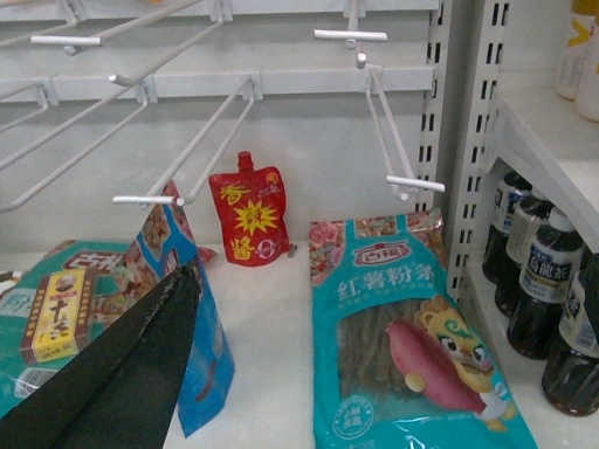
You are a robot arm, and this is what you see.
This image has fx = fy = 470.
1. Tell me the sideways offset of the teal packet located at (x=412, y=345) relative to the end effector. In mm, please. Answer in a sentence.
To be in line with the teal packet located at (x=412, y=345), the fingertips should slide 62 millimetres to the right.
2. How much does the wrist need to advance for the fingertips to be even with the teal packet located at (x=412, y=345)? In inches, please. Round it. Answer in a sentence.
Counting only the direction the gripper points, the teal packet located at (x=412, y=345) is ahead of the jaw tips by 10 inches.
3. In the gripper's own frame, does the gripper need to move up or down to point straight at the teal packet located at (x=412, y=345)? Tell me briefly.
It's down.
